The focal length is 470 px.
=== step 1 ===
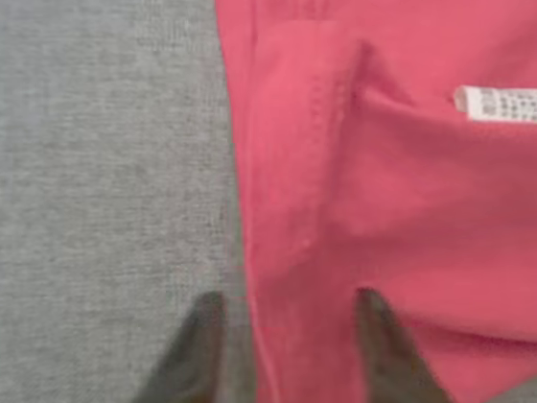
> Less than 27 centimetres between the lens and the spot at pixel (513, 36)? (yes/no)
Yes
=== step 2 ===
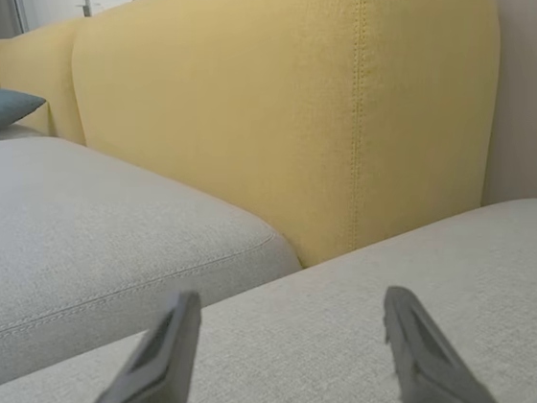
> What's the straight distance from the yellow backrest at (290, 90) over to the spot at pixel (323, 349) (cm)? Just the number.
41.7
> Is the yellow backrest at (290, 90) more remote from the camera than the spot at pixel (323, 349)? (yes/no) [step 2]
Yes
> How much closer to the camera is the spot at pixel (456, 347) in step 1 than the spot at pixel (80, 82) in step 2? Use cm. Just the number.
124.9
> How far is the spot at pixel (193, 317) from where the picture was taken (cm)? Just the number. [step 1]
9.3
